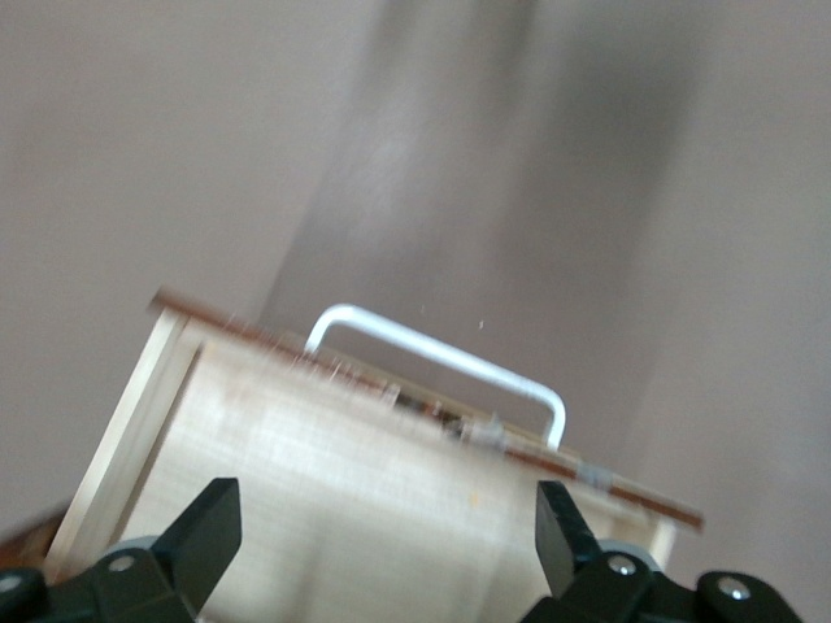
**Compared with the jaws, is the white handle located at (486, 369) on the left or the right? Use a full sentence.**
The lateral correction needed for the white handle located at (486, 369) is to the right.

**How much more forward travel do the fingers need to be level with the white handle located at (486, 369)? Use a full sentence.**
Looking down the gripper's axis, the fingertips are behind the white handle located at (486, 369) by 299 millimeters.

